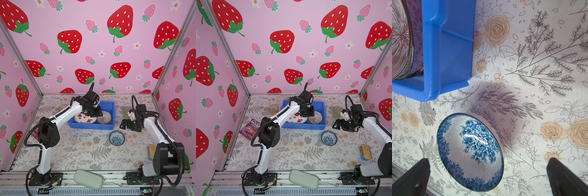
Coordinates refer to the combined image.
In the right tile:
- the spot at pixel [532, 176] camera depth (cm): 20.5
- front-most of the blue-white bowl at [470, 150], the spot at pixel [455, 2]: spot at pixel [455, 2]
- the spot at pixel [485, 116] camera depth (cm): 22.2
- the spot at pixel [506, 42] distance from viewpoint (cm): 18.1
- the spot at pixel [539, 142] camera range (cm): 18.9
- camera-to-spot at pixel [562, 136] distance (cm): 17.4
